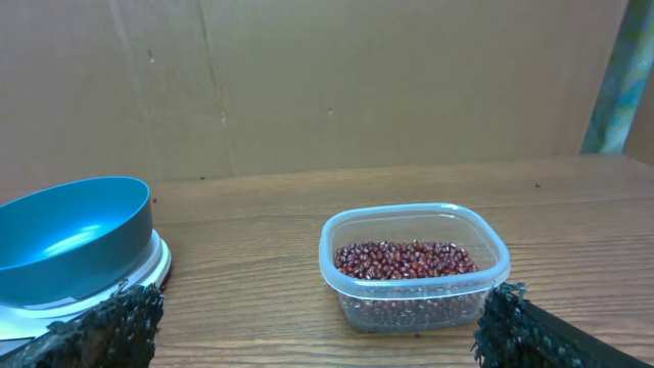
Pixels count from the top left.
If the goal is to get the white scale near (24,321) farther from the photo's vertical midline, should I tap its left or right side?
a: right
b: left
a

In a per-half count of items, which half's total, left or right, does the blue bowl near (76,228) not add to?
a: left
b: right
b

